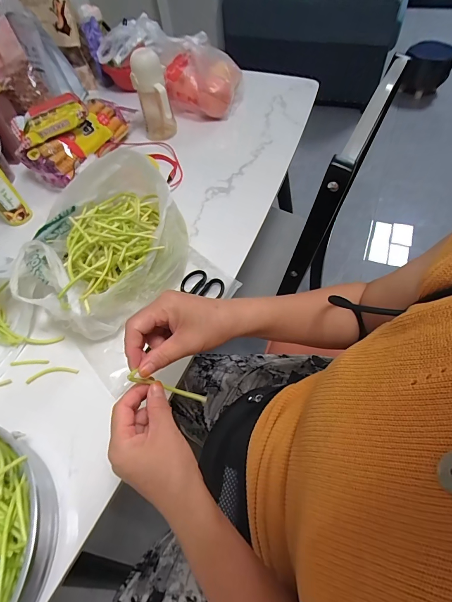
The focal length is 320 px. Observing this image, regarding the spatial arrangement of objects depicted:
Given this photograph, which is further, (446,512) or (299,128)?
(299,128)

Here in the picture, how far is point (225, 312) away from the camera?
0.319 meters

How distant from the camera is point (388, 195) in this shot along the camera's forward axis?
1.630m

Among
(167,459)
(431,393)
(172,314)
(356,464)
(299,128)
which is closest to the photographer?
(431,393)

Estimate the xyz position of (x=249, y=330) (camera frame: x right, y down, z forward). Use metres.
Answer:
(0.024, 0.031, 0.335)

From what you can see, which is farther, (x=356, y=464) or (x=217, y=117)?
(x=217, y=117)

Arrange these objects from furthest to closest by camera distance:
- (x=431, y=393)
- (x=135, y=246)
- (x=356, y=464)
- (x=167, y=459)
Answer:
(x=135, y=246)
(x=167, y=459)
(x=356, y=464)
(x=431, y=393)

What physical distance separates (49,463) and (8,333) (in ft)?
0.704

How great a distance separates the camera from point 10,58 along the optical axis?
765 millimetres

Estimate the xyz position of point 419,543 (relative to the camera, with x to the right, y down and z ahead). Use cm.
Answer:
(10.6, 13.3, 17.5)

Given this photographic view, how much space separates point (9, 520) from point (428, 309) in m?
0.442

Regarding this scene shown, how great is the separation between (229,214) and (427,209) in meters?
1.486

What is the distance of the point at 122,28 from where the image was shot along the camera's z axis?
804 mm

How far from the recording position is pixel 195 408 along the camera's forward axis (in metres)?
0.648

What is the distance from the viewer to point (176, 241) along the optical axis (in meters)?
0.503

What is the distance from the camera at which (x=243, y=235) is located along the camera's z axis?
2.310 ft

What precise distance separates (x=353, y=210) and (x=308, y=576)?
5.210 feet

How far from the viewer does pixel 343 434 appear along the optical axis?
0.819ft

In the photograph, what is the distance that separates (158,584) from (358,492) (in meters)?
0.475

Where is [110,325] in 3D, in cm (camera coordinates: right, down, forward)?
(-16.8, 3.5, 46.8)

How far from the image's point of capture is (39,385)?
0.458 metres

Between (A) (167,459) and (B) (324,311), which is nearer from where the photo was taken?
(A) (167,459)

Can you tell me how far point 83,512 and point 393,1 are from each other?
2451 millimetres
